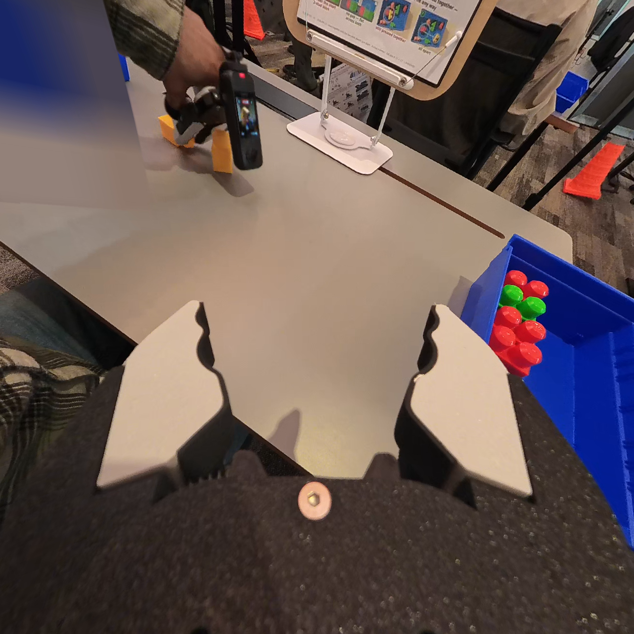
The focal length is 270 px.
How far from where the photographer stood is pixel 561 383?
0.385m

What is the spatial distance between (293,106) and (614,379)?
32.25 inches

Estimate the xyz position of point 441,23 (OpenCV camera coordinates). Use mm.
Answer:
(194, -457, 414)

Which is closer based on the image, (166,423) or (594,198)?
(166,423)

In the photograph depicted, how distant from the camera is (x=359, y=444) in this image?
11.21 inches

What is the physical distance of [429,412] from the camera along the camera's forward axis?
70 mm

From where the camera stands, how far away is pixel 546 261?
0.382 meters

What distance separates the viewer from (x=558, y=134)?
351.2 centimetres

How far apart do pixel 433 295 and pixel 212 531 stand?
44.1cm

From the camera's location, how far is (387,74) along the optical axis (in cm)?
46.3

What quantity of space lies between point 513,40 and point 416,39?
2.081 ft

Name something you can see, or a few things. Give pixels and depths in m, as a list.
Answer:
- instruction board (380, 20): 0.439 m

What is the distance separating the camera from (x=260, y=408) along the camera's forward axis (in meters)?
0.282

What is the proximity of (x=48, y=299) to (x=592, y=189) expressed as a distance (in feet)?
12.932

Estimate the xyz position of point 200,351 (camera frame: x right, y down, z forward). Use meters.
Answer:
(-0.040, 0.012, 0.091)

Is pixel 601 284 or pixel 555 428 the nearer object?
pixel 555 428

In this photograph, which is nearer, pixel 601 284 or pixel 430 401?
pixel 430 401

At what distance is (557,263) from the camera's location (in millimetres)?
377
